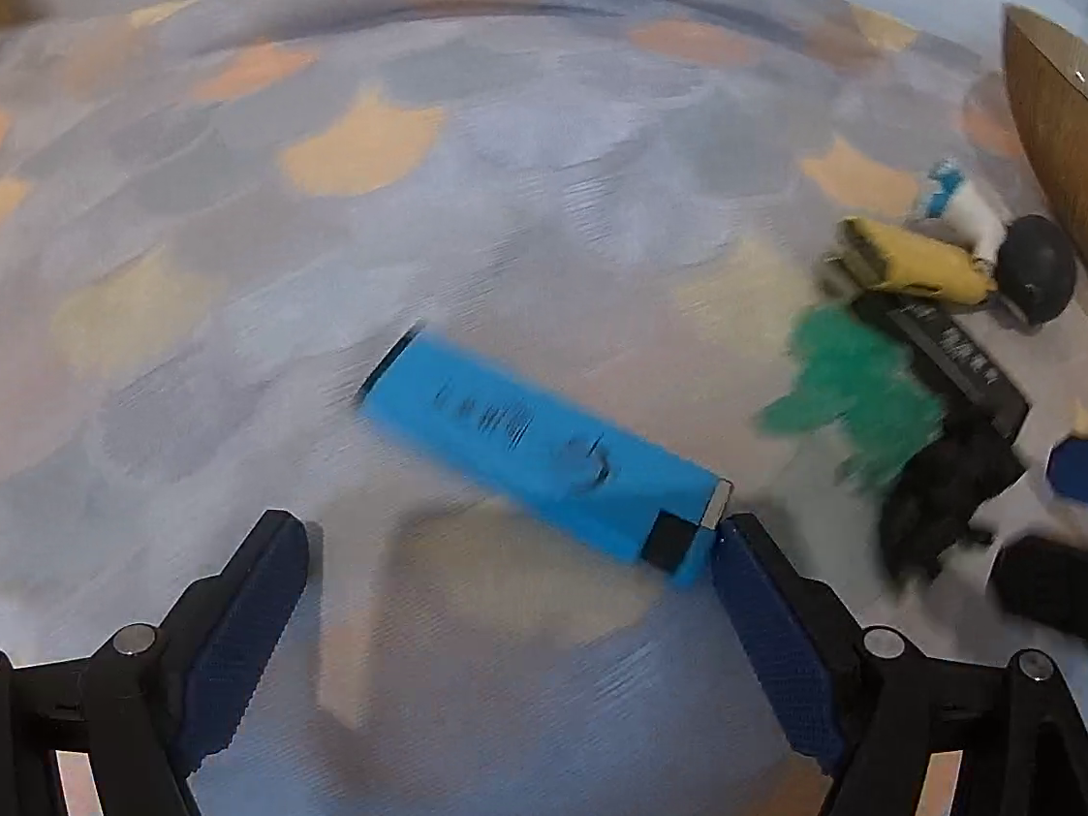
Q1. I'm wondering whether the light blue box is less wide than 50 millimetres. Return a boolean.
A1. True

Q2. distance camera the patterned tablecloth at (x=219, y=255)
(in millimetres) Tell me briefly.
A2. The camera is 166 millimetres from the patterned tablecloth.

